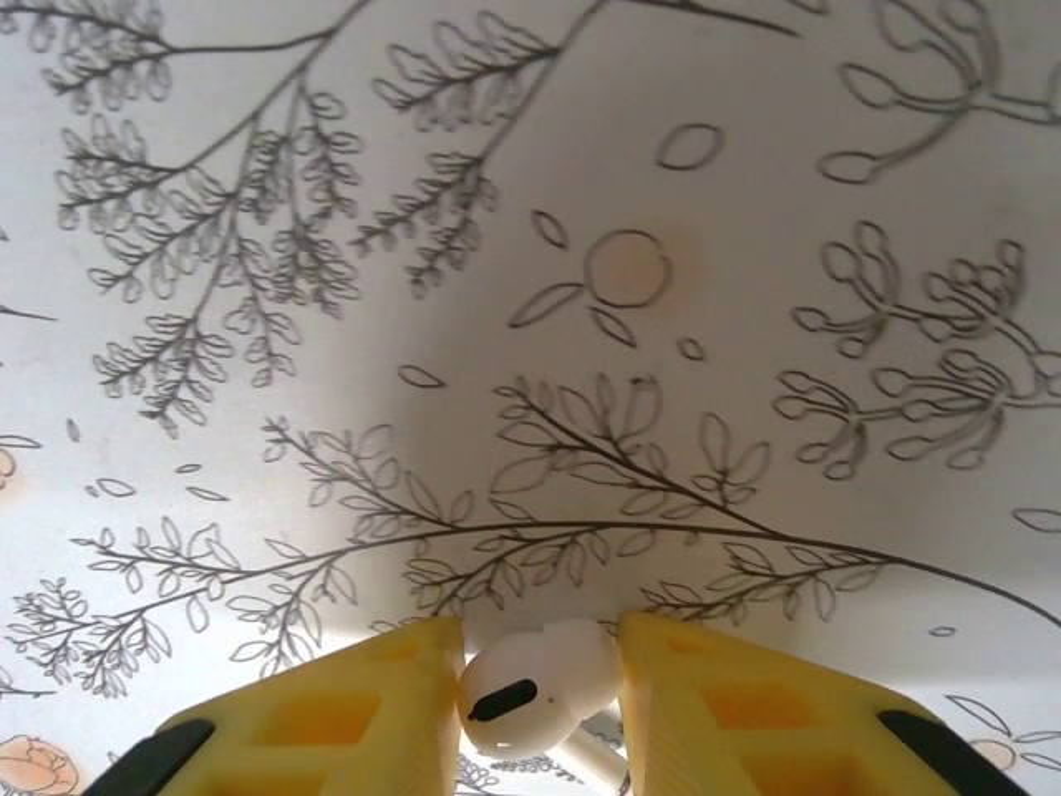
<question>Can you estimate how long the earbud @ (532, 687) is? (Unit: meters)</question>
<answer>About 0.022 meters</answer>
<question>Tell me the width of the earbud @ (532, 687) in the real world. (Unit: meters)</question>
<answer>About 0.014 meters</answer>
<question>depth of the earbud @ (532, 687)
(Unit: meters)</question>
<answer>About 0.082 meters</answer>
